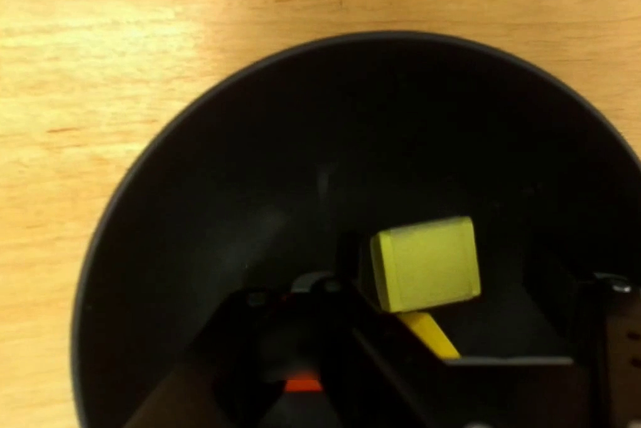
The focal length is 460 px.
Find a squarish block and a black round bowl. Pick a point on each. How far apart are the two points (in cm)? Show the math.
Squarish block: at (429, 265), depth ≈ 16.3 cm
Black round bowl: at (392, 117), depth ≈ 16.4 cm
Offset across the image ≈ 5.4 cm
Depth offset = 16.4 - 16.3 = 0.1 cm
Distance = √(offset across the image² + depth offset²) = √(5.4² + 0.1²) = 5.4 cm
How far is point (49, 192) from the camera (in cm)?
17.3
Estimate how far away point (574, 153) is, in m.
0.147
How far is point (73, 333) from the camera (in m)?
0.118
